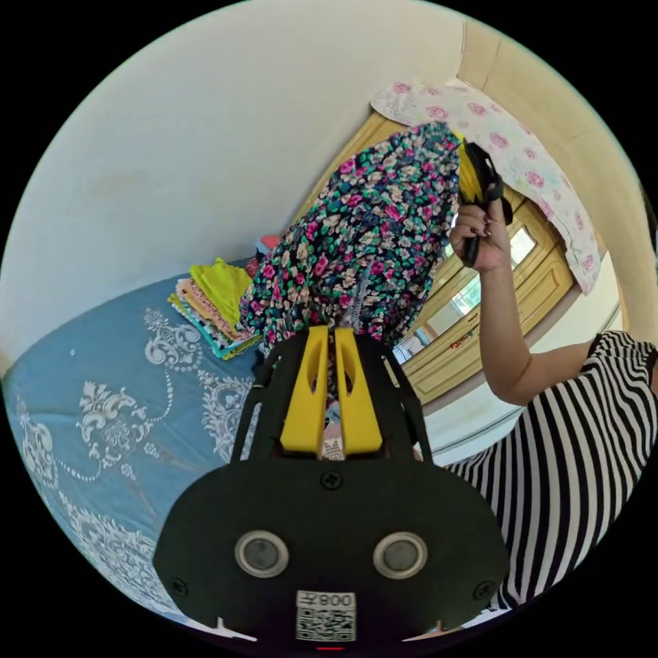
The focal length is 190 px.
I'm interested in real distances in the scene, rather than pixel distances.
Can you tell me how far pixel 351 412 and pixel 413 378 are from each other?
187.2 centimetres

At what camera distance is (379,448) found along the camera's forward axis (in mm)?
62

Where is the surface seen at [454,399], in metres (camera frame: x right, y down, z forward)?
(1.213, 0.635, 1.659)

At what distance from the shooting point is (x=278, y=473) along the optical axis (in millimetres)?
48

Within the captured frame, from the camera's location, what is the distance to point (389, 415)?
2.82 inches

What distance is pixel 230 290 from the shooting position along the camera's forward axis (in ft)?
2.997

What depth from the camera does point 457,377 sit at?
1622mm

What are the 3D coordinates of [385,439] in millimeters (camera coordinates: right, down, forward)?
(19, 38, 64)

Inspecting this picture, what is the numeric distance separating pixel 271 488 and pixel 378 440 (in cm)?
4.0

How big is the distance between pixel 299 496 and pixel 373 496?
0.021 m

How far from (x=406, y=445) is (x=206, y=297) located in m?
1.067

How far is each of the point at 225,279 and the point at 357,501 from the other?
3.673ft

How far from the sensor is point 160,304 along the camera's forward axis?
0.713 m

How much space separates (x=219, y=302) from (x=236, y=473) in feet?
3.352

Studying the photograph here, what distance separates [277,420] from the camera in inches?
2.72

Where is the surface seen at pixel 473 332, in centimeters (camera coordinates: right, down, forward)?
(119.3, -3.3, 139.5)

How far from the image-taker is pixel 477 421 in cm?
166.1

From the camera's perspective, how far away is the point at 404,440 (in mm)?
63
